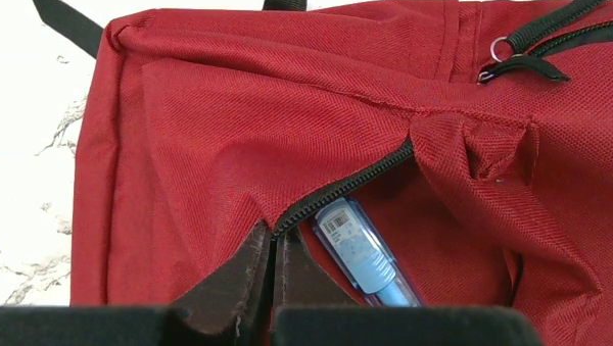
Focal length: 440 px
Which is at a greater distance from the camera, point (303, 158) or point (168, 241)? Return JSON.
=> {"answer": "point (168, 241)"}
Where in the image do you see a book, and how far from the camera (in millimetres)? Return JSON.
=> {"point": null, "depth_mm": null}
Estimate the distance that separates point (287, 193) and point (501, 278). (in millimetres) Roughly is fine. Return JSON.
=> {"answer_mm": 119}
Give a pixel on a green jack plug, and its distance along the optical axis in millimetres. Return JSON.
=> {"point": null, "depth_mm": null}
